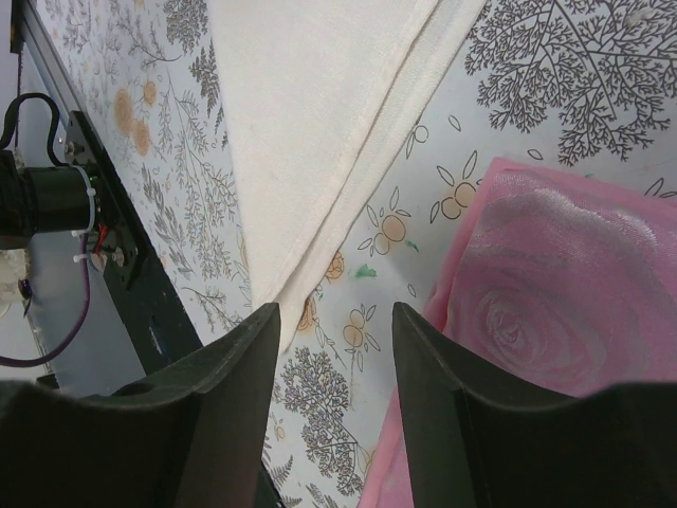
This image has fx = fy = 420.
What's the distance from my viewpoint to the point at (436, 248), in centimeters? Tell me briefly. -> The range from the camera to the point at (436, 248) is 17.1 centimeters.
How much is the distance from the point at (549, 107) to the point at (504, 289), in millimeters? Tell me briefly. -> Taking depth into account, the point at (549, 107) and the point at (504, 289) are 62 millimeters apart.
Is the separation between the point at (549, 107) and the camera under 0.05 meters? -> No.
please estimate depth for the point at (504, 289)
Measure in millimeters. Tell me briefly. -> The point at (504, 289) is at a depth of 136 millimeters.
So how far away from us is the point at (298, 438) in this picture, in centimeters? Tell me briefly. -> The point at (298, 438) lies at roughly 25.4 centimeters from the camera.
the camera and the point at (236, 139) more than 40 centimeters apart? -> No.
